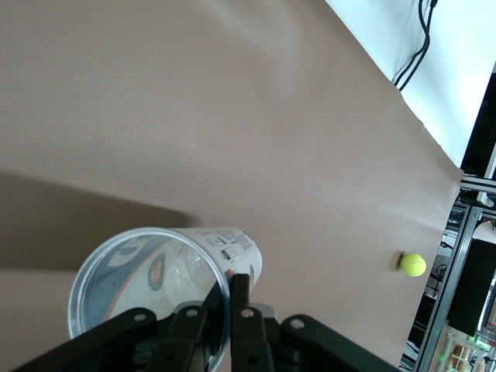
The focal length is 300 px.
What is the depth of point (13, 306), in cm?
24.8
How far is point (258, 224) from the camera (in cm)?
44.8
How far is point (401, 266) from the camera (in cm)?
104.8
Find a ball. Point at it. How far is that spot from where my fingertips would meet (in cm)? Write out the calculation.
Where the fingertips would meet: pixel (231, 302), depth ≈ 16.4 cm
Ball: pixel (412, 263), depth ≈ 101.4 cm
Ahead = object depth - fingertip depth = 101.4 - 16.4 = 85.0 cm
Right of the fingertips ≈ 56.2 cm
Down from the fingertips ≈ 19.1 cm
Total distance = sqrt(ahead^2 + right^2 + down^2) = sqrt(85.0^2 + 56.2^2 + 19.1^2) = 103.7 cm
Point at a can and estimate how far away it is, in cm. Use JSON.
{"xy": [156, 269], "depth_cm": 19.5}
